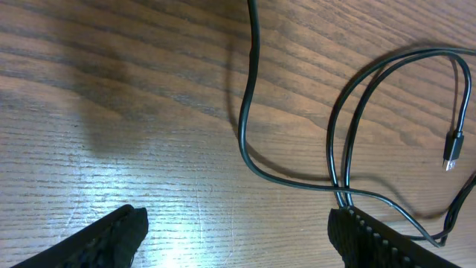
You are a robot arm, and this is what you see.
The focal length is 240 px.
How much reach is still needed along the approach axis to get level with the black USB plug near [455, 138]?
Along the tool axis, the black USB plug near [455, 138] sits beyond the tool tip by 16.0 centimeters.

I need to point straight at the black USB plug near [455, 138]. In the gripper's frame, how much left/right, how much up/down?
The sideways and vertical offset from the gripper's axis to the black USB plug near [455, 138] is 23.3 centimeters right and 4.5 centimeters down.

